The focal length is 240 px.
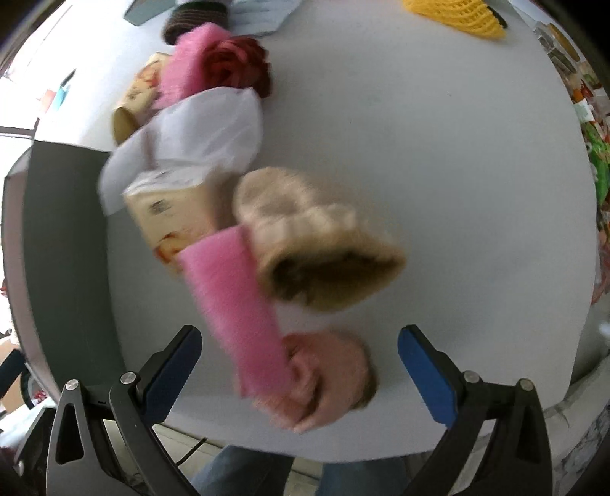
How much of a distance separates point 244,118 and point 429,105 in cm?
13.0

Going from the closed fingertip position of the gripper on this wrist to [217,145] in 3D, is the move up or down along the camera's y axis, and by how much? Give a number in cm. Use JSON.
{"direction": "up", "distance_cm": 9.2}

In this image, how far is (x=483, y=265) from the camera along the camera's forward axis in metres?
0.134

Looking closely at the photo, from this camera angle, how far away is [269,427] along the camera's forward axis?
0.181 metres

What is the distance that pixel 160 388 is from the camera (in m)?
0.062

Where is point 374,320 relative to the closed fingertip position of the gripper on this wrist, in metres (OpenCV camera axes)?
(0.050, 0.005, 0.022)

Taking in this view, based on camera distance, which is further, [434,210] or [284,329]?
[284,329]

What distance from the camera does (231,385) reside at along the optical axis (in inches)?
6.99

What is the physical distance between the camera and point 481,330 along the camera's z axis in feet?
0.459

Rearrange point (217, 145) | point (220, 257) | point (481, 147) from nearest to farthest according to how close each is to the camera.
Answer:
1. point (220, 257)
2. point (217, 145)
3. point (481, 147)

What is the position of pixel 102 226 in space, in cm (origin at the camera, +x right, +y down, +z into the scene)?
(-18.5, -3.2, 16.1)

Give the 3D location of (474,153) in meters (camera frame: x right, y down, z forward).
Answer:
(0.128, -0.077, 0.123)

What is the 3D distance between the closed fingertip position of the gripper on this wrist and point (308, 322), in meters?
0.030

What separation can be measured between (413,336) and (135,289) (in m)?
0.220

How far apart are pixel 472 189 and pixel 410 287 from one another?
0.085 metres

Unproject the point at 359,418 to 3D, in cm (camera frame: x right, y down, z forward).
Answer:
(5.2, 13.7, 16.6)

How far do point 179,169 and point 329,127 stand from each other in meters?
0.098

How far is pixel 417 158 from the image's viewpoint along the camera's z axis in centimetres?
13.1

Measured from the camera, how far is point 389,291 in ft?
0.483

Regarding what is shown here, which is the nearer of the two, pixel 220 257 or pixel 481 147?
pixel 220 257

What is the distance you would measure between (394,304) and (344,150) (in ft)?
0.351

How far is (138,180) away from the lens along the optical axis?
0.305 feet

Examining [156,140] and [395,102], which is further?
[395,102]

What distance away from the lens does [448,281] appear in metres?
0.140

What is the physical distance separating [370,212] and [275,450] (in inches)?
9.69

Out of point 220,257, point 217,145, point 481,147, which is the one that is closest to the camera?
point 220,257

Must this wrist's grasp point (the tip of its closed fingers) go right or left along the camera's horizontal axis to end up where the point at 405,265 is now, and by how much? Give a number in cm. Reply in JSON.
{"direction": "right", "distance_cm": 6.9}
